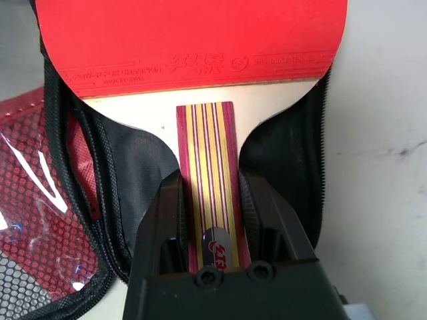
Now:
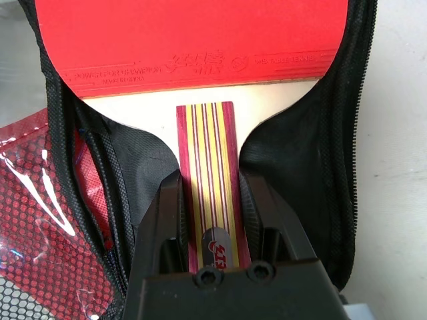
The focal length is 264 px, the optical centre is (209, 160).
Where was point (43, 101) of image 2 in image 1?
[40, 80]
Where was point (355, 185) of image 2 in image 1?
[321, 161]
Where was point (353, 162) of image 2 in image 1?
[320, 140]
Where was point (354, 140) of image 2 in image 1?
[321, 121]
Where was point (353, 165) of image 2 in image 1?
[320, 143]
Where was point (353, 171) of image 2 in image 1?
[319, 148]
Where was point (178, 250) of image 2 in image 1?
on the gripper
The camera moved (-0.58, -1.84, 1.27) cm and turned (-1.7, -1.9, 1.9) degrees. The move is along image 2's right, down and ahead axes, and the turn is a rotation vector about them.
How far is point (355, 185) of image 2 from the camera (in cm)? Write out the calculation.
Same point in image 1: (321, 161)
Lens distortion: small
Without the rotation = (321, 161) rotated by (1.7, 1.9, -1.9) degrees = (331, 149)
Shift in y = 149 - 185 = -36 px
Pixels from centre = 149 - 160 = -11 px
Depth = (focal length × move down - pixels from centre × move ahead) / shift = (264 × (-1.84) - (-11) × 1.27) / (-36) = (-485.76 - (-13.97)) / (-36) = -471.79 / (-36) = 13.1 cm
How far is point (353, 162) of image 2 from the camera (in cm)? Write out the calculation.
Same point in image 1: (320, 140)
Lens distortion: small
Without the rotation = (320, 140) rotated by (1.7, 1.9, -1.9) degrees = (330, 128)
Shift in y = 128 - 162 = -34 px
Pixels from centre = 128 - 160 = -32 px
Depth = (focal length × move down - pixels from centre × move ahead) / shift = (264 × (-1.84) - (-32) × 1.27) / (-34) = (-485.76 - (-40.64)) / (-34) = -445.12 / (-34) = 13.1 cm
